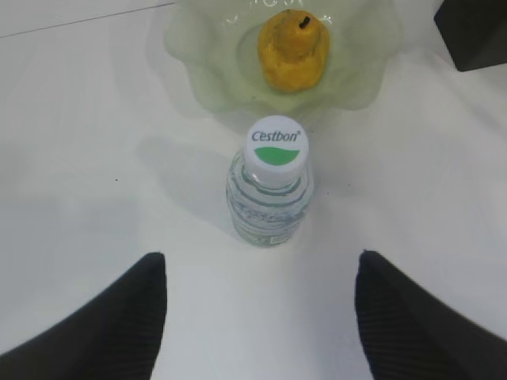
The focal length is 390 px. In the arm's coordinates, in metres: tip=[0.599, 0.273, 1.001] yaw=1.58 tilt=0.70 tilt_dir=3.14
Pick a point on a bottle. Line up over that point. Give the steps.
Bottle: pixel (270, 180)
Spot straight below the gripper: (253, 300)
Gap right in the picture ≈ 0.005 m
Gap up in the picture ≈ 0.052 m
Picture right, in the arm's axes = (cos(yaw), sin(yaw)) = (cos(1.58), sin(1.58)) = (-0.009, 1.000)
Picture up, in the arm's axes = (-sin(yaw), cos(yaw)) = (-1.000, -0.009)
Move = gap right * picture right + gap up * picture up = 0.005 * (-0.009, 1.000) + 0.052 * (-1.000, -0.009) = (-0.052, 0.005) m
Target = tip + move = (0.599, 0.273) + (-0.052, 0.005) = (0.547, 0.278) m
Distance to move = sqrt((-0.052)^2 + 0.005^2) = 0.052 m
Lined up to begin with (within 0.02 m)? 0.052 >= 0.02, so no
